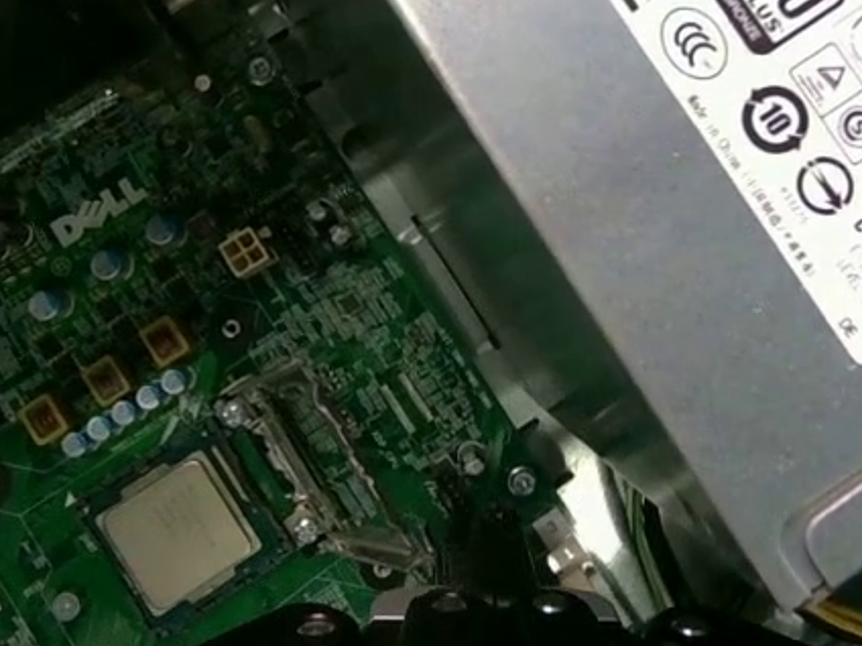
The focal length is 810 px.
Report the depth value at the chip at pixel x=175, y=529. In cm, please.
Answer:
Its depth is about 20.6 centimetres.
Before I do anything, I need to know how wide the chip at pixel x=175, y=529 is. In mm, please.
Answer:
33 millimetres
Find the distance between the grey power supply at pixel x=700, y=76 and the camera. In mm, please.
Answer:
Somewhere near 80 millimetres.
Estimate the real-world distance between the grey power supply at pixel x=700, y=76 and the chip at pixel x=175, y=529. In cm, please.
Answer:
It comes to 18.2 centimetres.
